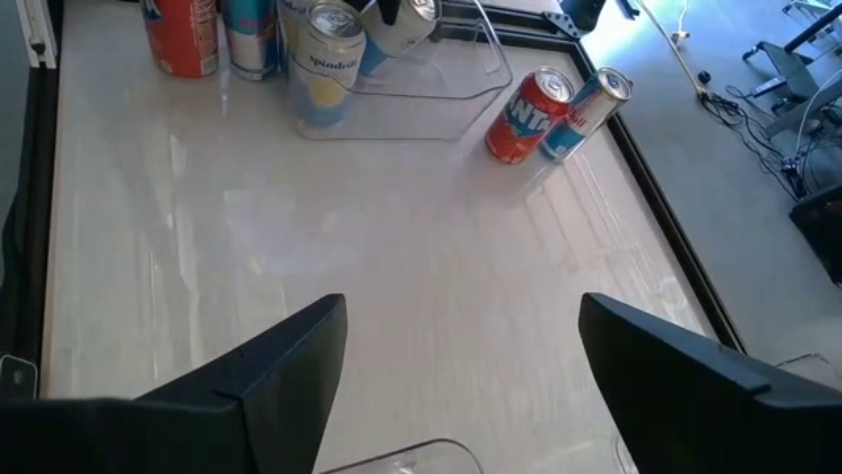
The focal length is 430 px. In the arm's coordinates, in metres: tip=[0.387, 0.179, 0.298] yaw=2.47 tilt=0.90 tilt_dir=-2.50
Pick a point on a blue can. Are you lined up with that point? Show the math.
Blue can: at (258, 25)
Where the gripper would land if lowered vertically: (330, 420)
Offset right in the image: about -0.125 m
Offset up in the image: about 0.363 m
Image right, in the arm's axes = (cos(yaw), sin(yaw)) = (cos(2.47), sin(2.47)) = (-0.783, 0.622)
Image up, in the arm's axes = (-sin(yaw), cos(yaw)) = (-0.622, -0.783)
Move = offset right * image right + offset up * image up = -0.125 * (-0.783, 0.622) + 0.363 * (-0.622, -0.783) = (-0.128, -0.362) m
New position = tip + move = (0.387, 0.179) + (-0.128, -0.362) = (0.259, -0.183) m
Distance to move = sqrt((-0.128)^2 + (-0.362)^2) = 0.384 m
Lined up (within 0.02 m)? 0.384 >= 0.02, so no
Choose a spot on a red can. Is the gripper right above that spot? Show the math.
Red can: at (536, 107)
Where the gripper would land if lowered vertically: (330, 420)
Offset right in the image: about 0.190 m
Offset up in the image: about 0.338 m
Image right, in the arm's axes = (cos(yaw), sin(yaw)) = (cos(2.47), sin(2.47)) = (-0.783, 0.622)
Image up, in the arm's axes = (-sin(yaw), cos(yaw)) = (-0.622, -0.783)
Move = offset right * image right + offset up * image up = 0.190 * (-0.783, 0.622) + 0.338 * (-0.622, -0.783) = (-0.359, -0.146) m
New position = tip + move = (0.387, 0.179) + (-0.359, -0.146) = (0.028, 0.033) m
Distance to move = sqrt((-0.359)^2 + (-0.146)^2) = 0.388 m
Lined up (within 0.02 m)? 0.388 >= 0.02, so no
